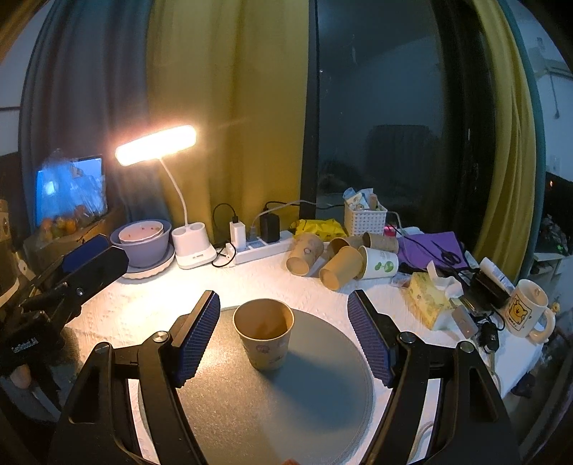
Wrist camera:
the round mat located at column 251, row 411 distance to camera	8 inches
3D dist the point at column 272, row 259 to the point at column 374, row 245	10 inches
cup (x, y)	column 264, row 333
